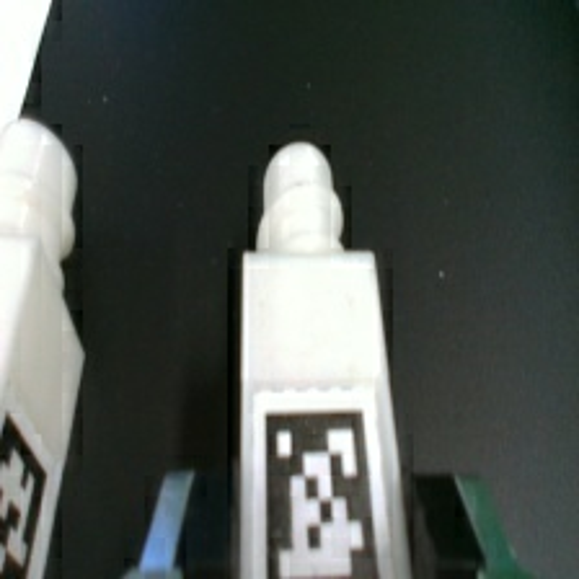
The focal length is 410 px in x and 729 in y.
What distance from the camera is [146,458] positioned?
10.4 cm

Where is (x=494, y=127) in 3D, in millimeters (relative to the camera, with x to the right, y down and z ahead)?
(77, -34, 156)

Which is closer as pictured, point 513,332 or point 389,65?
point 513,332

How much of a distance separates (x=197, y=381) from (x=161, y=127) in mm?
58

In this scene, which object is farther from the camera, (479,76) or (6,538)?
(479,76)

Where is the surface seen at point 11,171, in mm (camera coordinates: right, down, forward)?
(-69, -16, 100)

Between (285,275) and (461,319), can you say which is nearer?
(285,275)

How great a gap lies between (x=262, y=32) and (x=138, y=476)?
108mm

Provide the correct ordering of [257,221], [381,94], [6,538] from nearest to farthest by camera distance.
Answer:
[6,538], [257,221], [381,94]

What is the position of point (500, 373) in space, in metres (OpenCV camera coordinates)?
(0.061, 0.015, 0.122)

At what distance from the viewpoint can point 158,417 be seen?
10.8 centimetres

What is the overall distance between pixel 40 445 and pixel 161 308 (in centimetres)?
3.7

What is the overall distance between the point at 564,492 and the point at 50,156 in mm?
146

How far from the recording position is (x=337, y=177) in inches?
5.60

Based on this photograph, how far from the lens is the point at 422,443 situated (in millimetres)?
112

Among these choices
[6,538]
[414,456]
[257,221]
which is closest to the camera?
[6,538]

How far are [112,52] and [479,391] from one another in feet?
0.468

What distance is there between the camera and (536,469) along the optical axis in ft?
0.369

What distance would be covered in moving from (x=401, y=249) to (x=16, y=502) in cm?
11.0

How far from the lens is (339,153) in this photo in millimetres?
146

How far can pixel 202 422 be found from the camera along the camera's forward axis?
10.9cm

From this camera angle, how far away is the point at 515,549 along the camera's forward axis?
0.105 meters

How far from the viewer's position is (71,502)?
0.099 meters
